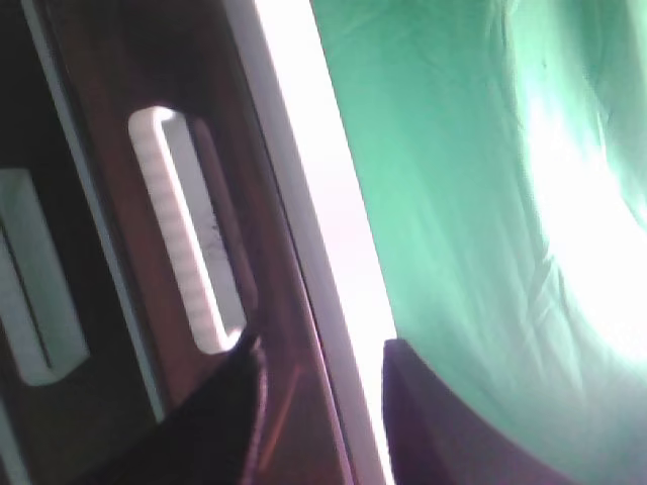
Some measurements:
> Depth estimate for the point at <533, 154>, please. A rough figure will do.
16 in
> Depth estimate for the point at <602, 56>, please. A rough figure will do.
16 in
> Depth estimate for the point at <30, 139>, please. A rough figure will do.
9 in
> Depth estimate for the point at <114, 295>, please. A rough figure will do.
9 in
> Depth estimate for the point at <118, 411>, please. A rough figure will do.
10 in
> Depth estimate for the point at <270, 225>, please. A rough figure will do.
9 in
